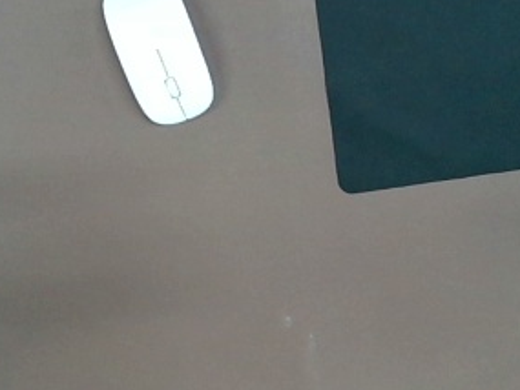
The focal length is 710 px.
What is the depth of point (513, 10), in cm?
51.6
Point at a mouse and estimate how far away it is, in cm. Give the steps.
Position in the image: (154, 35)
Edge pixels: (121, 61), (194, 34)
Apparent size = sqrt((194 - 121)^2 + (61 - 34)^2) = 78 px
Real size ≈ 5.7 cm
Depth = focal length * real size / apparent size = 710 * 5.7 / 78 = 51.9 cm
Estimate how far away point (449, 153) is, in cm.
53.8
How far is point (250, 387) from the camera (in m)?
0.577
